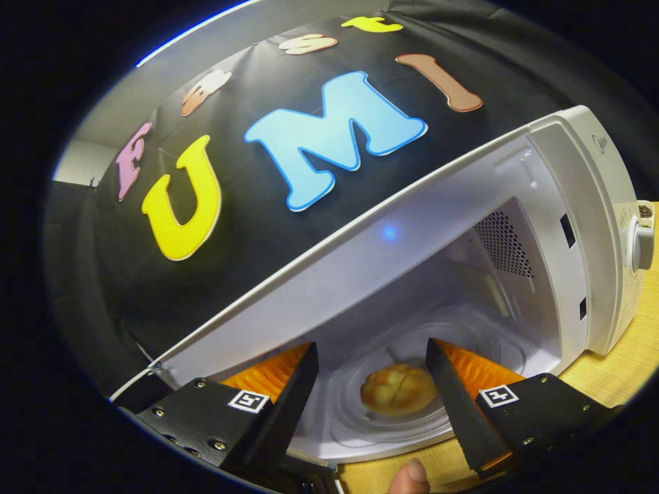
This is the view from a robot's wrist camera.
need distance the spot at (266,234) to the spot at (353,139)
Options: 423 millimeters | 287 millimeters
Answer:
287 millimeters
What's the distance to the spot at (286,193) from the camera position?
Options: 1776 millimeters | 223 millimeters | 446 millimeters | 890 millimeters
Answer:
446 millimeters
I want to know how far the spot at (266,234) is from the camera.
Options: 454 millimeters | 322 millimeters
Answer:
454 millimeters
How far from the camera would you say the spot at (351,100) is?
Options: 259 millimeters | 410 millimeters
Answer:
410 millimeters
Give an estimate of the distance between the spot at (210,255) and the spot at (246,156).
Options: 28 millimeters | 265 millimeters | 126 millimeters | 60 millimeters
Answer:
265 millimeters
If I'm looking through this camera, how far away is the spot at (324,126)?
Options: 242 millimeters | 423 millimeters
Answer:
423 millimeters
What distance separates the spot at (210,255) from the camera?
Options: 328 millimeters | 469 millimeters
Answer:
469 millimeters
